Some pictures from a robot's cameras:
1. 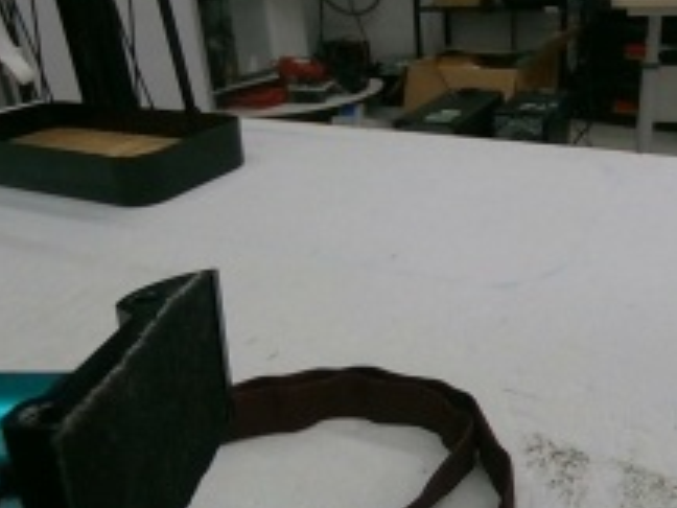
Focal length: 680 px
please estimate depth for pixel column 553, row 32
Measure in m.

2.99

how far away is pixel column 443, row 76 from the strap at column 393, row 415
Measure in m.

2.63

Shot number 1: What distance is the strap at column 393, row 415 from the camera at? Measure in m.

0.20

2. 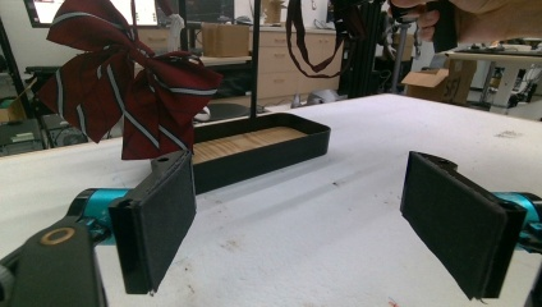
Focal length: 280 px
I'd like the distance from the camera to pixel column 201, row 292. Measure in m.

0.16

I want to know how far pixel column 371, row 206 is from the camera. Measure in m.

0.24

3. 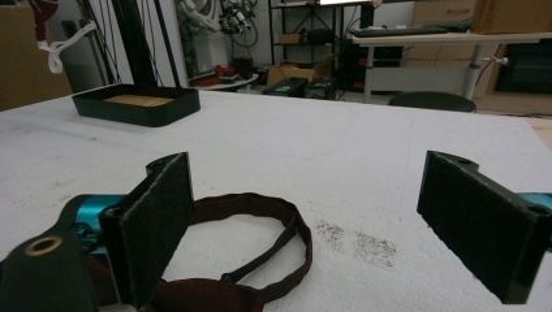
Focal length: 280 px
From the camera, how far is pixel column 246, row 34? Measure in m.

3.44

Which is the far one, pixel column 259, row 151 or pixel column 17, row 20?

pixel column 17, row 20

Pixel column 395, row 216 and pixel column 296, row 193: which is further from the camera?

pixel column 296, row 193

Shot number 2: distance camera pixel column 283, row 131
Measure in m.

0.39

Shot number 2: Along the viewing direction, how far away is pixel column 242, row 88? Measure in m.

3.08

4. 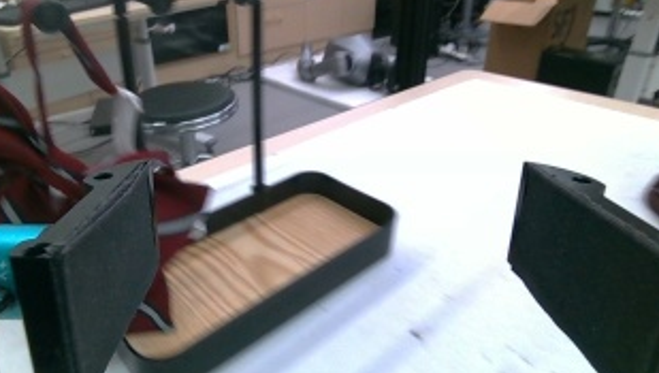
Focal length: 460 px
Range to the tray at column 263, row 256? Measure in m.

0.32

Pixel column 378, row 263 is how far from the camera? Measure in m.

0.34

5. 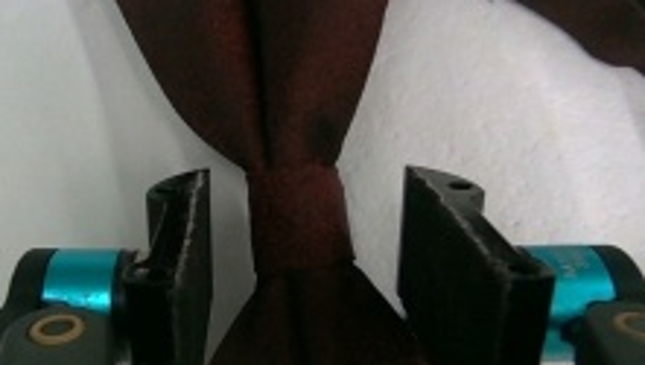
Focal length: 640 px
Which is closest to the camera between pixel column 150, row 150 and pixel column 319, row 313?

pixel column 319, row 313

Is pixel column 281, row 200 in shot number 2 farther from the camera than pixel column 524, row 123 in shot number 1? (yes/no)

No

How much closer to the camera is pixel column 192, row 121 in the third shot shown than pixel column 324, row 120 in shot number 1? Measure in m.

2.66

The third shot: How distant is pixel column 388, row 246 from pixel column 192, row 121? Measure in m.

0.31

